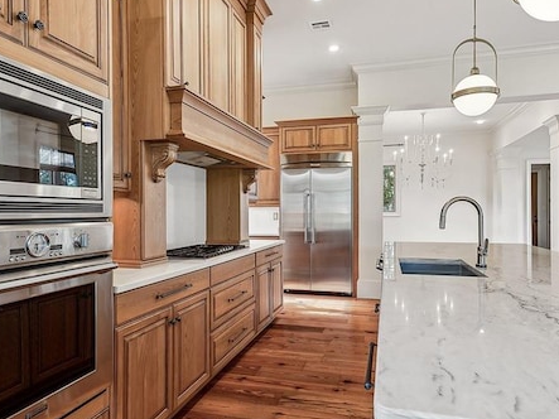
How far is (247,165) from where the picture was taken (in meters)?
3.45

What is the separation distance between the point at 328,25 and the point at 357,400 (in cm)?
332

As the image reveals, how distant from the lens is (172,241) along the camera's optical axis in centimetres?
300

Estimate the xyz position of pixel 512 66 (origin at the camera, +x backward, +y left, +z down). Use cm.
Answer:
(-437, -264, -162)

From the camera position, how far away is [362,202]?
5059 millimetres

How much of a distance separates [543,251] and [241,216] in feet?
7.63

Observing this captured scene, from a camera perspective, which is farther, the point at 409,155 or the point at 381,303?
the point at 409,155

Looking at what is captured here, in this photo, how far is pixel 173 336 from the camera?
6.58 feet

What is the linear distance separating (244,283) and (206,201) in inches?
37.1

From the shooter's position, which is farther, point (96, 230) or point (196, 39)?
point (196, 39)

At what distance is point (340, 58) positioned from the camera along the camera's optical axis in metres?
4.62

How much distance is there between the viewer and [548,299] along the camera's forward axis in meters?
1.25

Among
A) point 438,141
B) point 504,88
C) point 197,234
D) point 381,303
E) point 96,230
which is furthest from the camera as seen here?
point 438,141

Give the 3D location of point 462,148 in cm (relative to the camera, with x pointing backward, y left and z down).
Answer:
(-799, -378, -126)

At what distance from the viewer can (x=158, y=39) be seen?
220 cm

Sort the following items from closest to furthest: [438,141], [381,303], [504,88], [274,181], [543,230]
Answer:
[381,303] < [504,88] < [274,181] < [438,141] < [543,230]

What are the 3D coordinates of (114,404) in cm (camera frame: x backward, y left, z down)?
(-158, 67, 79)

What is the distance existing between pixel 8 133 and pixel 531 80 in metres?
4.96

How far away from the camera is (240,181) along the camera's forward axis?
3510 mm

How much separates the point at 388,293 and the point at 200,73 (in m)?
1.94

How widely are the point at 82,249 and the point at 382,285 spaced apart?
115 centimetres

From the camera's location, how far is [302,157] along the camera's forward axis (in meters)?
5.27

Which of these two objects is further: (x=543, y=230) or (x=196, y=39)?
(x=543, y=230)
